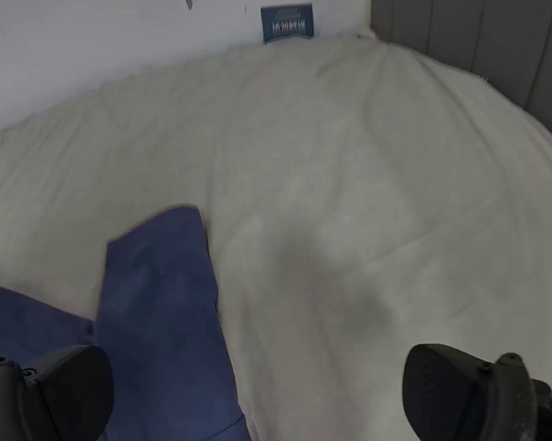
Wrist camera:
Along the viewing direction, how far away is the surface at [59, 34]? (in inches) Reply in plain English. The camera is separated from the surface at [59, 34] by 22.3 inches.
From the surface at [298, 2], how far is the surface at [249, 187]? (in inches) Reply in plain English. The 3D distance between the surface at [298, 2] and the surface at [249, 187] comes to 32.3 inches.
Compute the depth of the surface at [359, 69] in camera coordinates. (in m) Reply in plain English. The z-distance from the camera to the surface at [359, 69] is 0.488 meters.
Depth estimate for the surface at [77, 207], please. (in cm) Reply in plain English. The range from the camera to the surface at [77, 207] is 28.7 centimeters.
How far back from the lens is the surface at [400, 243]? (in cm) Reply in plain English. The surface at [400, 243] sits 23.0 centimeters from the camera.
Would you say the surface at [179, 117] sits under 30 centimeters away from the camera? nope
